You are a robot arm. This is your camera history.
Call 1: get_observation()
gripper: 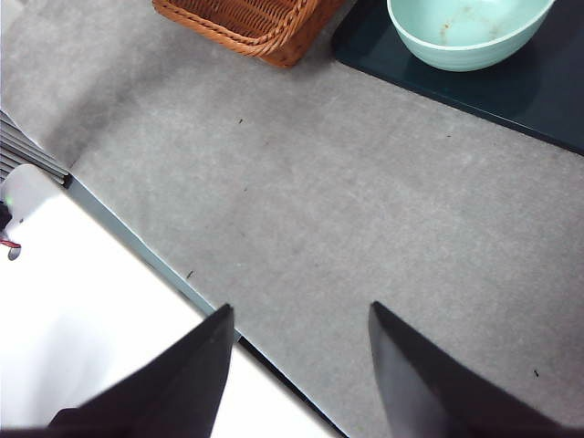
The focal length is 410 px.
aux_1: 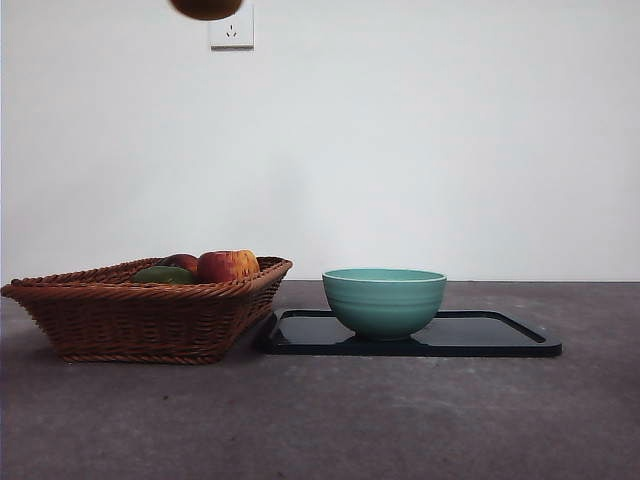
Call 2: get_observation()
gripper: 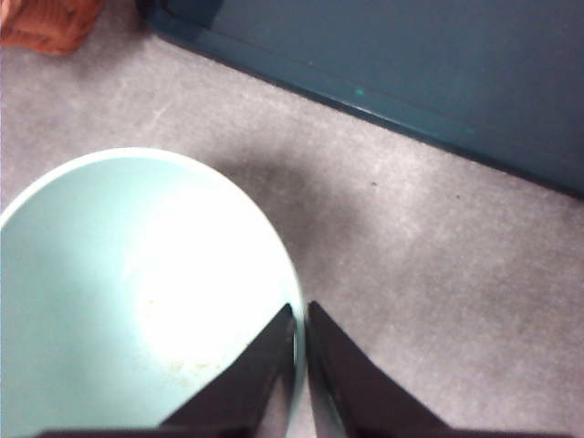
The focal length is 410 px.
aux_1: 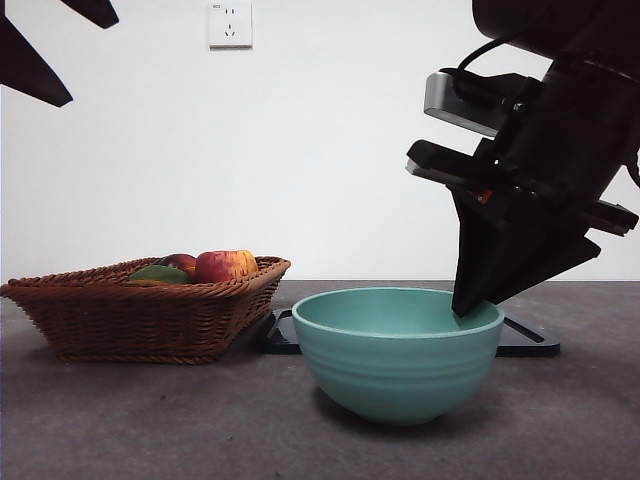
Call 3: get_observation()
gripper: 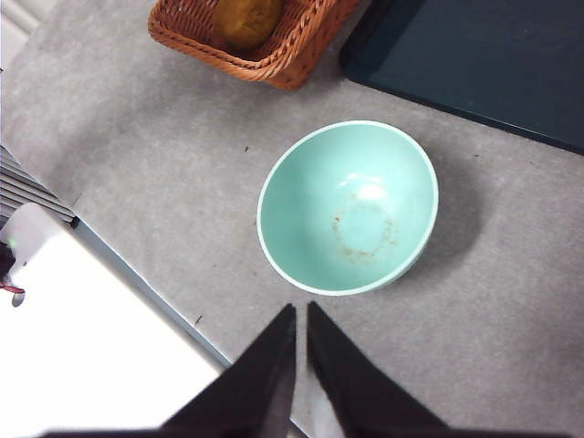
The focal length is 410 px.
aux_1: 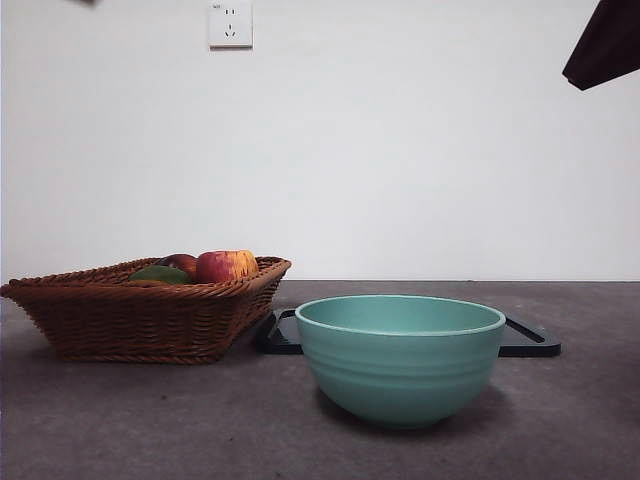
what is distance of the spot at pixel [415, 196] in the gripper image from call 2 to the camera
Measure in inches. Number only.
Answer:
6.8
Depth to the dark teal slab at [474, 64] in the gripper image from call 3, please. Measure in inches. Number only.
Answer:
12.5
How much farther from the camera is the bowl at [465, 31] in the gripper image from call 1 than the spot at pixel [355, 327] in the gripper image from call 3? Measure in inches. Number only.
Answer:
2.6
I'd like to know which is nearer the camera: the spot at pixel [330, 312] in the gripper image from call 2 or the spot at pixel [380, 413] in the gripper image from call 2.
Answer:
spot at pixel [380, 413] in the gripper image from call 2
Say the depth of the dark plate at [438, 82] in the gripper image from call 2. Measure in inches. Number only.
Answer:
6.9
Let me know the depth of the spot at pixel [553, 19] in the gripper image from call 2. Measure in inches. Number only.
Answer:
6.7
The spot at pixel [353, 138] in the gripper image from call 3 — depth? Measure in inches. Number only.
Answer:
11.2
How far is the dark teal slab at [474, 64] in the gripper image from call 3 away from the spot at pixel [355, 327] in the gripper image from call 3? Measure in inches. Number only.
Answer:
8.6
